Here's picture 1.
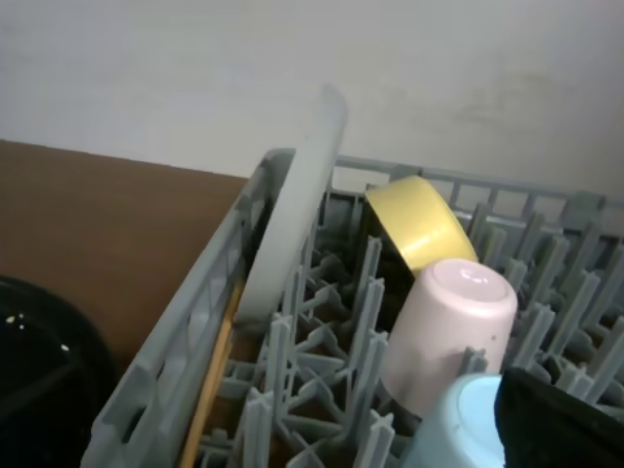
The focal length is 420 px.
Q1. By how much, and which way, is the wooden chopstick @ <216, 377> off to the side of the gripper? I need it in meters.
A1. 0.050 m left

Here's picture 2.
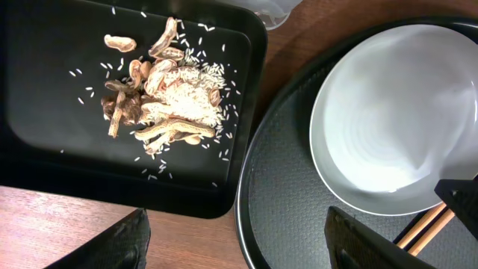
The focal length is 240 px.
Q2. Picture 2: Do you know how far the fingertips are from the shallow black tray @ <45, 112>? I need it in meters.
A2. 0.253 m

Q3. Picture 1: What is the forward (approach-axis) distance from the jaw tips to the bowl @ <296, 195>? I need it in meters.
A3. 0.159 m

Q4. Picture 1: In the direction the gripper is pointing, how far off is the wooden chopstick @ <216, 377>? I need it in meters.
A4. 0.136 m

